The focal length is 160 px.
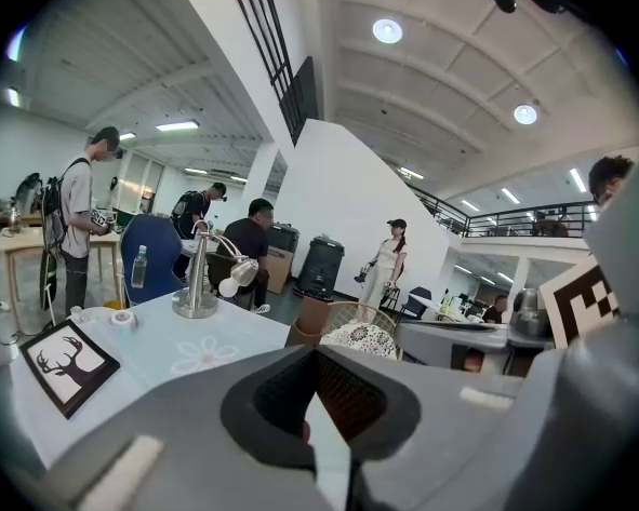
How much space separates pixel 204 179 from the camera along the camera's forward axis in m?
4.224

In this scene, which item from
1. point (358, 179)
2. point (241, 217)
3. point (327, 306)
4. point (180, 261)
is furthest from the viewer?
point (358, 179)

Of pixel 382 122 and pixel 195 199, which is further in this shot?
pixel 382 122

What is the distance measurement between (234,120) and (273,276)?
2767 mm

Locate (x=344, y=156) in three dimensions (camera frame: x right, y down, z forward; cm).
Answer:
(52.0, -204.4, 307.0)

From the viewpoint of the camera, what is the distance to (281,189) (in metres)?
3.148

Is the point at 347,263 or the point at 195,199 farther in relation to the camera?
the point at 347,263

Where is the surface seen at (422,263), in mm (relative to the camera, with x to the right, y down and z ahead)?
(2160, 142, 3136)

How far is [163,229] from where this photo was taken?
839mm

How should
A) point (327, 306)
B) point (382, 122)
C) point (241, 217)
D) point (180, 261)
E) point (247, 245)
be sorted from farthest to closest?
point (382, 122)
point (241, 217)
point (180, 261)
point (247, 245)
point (327, 306)

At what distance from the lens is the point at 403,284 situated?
10.317ft

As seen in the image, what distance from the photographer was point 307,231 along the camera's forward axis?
10.261ft

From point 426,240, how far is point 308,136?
3330 millimetres

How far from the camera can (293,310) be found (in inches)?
80.53

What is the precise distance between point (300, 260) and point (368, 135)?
538.8cm

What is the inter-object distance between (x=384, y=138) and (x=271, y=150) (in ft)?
15.711

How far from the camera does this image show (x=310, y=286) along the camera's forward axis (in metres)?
2.595

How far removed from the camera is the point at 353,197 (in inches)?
121.95

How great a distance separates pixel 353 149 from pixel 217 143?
2892mm

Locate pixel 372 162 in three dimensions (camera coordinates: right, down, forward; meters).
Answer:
(1.094, -1.916, 3.057)

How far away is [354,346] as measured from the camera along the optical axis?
0.701 metres

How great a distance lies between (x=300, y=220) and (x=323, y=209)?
516mm

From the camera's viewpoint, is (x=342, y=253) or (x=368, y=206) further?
(x=368, y=206)
